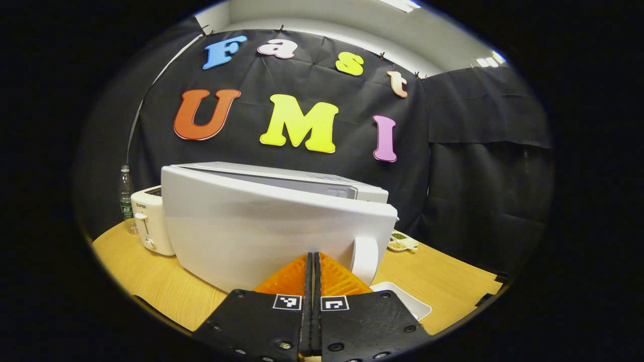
Of point x=377, y=120 and point x=376, y=240, the one with the larger depth is point x=377, y=120.
From the viewpoint of this photo, point x=227, y=97 is 21.0 inches away.
Measured from the camera, point x=257, y=296 is 2.4 inches away.
By my estimate, point x=395, y=106 is 31.6 inches from the camera.
The segment joining point x=395, y=106 and point x=227, y=97 has a length of 36.2 inches.
From the lens, point x=192, y=242 is about 5.3 inches away.
Point x=202, y=259 has a depth from the camera of 5.5 inches.
